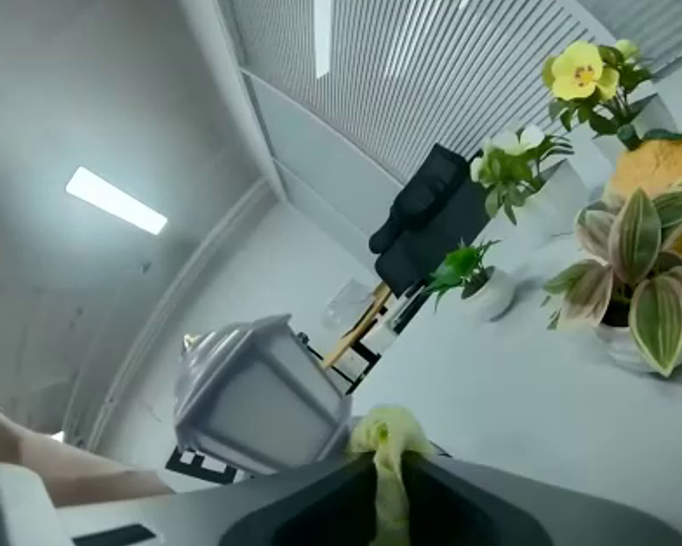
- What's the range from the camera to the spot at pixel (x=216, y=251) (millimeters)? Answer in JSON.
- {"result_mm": 3642}
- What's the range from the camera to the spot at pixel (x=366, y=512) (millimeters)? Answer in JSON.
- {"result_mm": 77}
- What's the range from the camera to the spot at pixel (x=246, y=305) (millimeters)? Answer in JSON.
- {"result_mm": 3522}
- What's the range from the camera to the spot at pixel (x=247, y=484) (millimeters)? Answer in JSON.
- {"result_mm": 66}
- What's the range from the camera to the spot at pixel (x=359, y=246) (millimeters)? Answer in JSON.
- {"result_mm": 2990}
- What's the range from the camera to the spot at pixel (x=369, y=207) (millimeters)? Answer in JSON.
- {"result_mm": 1974}
